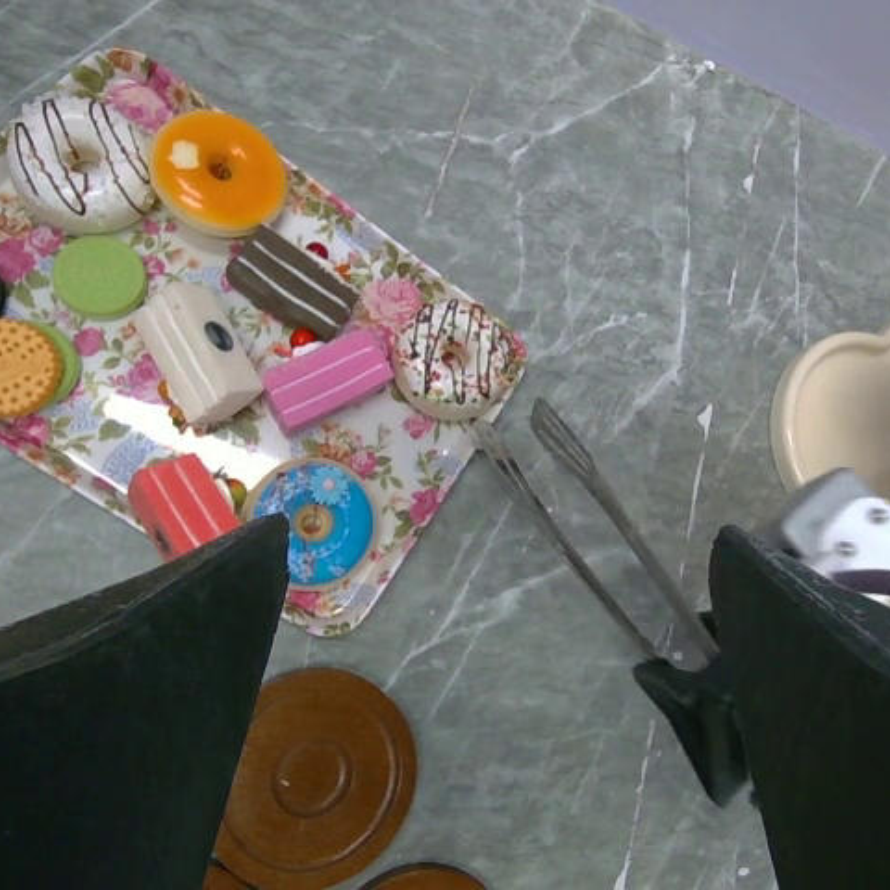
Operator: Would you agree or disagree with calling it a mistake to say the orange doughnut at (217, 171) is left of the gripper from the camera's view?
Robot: disagree
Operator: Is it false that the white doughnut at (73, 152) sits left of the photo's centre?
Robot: no
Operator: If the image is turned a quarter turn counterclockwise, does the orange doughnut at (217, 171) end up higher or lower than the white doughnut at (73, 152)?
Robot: higher
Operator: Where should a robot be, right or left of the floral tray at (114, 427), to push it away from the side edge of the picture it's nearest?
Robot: left
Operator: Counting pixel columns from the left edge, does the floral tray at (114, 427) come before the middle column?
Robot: yes
